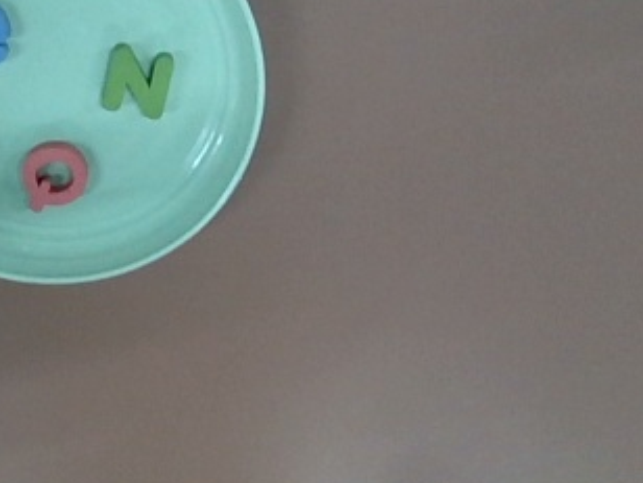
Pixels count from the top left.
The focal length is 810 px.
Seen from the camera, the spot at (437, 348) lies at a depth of 20 inches.
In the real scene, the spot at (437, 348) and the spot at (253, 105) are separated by 8 inches, point to point.
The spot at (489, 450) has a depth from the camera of 22 inches.
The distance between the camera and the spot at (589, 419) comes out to 22 inches.
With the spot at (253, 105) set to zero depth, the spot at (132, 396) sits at 4 inches.
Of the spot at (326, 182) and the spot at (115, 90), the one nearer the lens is the spot at (115, 90).
